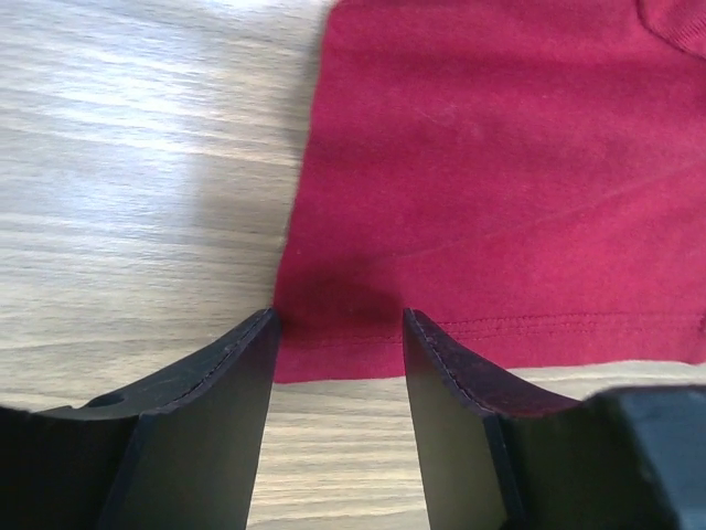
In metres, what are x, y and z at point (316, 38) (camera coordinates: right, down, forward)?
(-0.011, -0.063, 0.116)

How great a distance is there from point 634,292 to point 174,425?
176 millimetres

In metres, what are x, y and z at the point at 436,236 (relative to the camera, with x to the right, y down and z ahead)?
(0.027, -0.012, 0.144)

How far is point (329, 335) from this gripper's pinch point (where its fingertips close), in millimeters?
11

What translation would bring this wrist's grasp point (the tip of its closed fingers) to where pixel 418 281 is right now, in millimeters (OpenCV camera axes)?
(28, -13, 3)

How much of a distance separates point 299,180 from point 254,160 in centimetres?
1.4

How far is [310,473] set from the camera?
0.191m

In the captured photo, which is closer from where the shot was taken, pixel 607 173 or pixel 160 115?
pixel 160 115

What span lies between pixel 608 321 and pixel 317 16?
0.521ft

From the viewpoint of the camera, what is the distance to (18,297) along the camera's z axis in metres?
0.133

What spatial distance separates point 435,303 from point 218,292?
7.6 cm

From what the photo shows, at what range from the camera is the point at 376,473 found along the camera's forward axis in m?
0.198

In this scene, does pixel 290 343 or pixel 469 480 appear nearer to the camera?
pixel 469 480

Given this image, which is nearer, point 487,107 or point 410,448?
point 487,107

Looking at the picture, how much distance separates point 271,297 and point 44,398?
89 mm

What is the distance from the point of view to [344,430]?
0.597 feet

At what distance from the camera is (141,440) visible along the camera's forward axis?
0.062 metres

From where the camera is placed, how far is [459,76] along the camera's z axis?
0.122 metres

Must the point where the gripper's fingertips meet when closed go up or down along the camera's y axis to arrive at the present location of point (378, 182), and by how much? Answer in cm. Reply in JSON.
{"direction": "up", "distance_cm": 4.3}

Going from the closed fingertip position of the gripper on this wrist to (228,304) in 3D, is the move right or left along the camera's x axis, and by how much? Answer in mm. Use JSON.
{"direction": "left", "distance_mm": 37}

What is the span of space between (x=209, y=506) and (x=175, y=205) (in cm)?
8.3

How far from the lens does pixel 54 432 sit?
4.5cm

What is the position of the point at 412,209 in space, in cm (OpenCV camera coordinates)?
(1.8, -2.0, 13.7)

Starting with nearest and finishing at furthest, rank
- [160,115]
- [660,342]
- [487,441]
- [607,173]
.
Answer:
1. [487,441]
2. [160,115]
3. [607,173]
4. [660,342]

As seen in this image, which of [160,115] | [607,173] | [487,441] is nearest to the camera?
[487,441]

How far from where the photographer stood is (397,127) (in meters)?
0.124

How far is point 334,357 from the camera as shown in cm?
16.1
